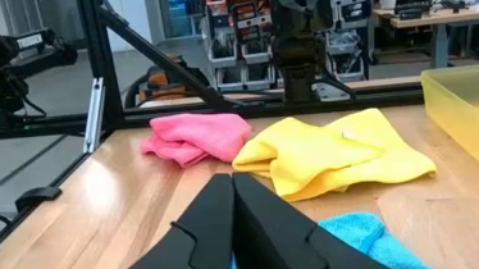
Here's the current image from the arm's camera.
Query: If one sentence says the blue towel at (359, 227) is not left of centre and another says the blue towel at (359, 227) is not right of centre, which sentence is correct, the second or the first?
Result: The first
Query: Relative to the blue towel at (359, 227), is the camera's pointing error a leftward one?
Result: Yes
